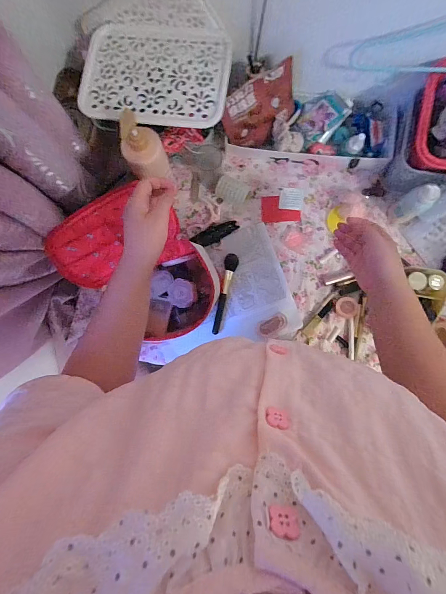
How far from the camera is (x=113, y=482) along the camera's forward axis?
0.165 metres

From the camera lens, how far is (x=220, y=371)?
9.61 inches

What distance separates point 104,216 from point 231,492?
0.429m

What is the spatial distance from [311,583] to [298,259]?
54.2 cm

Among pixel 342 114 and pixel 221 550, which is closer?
pixel 221 550

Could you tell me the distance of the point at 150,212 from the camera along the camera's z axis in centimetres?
35.1

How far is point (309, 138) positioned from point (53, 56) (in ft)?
1.694

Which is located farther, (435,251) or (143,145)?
(435,251)

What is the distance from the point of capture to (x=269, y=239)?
2.035 feet

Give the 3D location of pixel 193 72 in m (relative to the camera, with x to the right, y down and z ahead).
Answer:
(-0.047, -0.358, 0.468)

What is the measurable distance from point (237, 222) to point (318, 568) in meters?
0.560

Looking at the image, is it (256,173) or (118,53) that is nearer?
(118,53)

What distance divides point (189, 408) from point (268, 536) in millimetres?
92

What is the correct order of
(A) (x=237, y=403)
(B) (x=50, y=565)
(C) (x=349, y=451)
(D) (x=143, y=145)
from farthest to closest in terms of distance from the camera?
(D) (x=143, y=145)
(A) (x=237, y=403)
(C) (x=349, y=451)
(B) (x=50, y=565)

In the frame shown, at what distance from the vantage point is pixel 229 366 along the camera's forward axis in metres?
0.250

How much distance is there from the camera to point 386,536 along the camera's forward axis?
12.9cm

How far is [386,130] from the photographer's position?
1.902 feet

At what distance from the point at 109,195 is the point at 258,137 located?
33.2cm

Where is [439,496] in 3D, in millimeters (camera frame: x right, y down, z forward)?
(119, 110, 163)

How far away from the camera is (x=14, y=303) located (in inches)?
19.82

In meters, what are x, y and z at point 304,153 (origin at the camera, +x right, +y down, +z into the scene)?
(0.171, -0.300, 0.616)

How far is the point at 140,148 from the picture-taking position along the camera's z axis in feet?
1.553

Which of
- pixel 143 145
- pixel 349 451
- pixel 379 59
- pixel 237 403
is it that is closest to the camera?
pixel 349 451
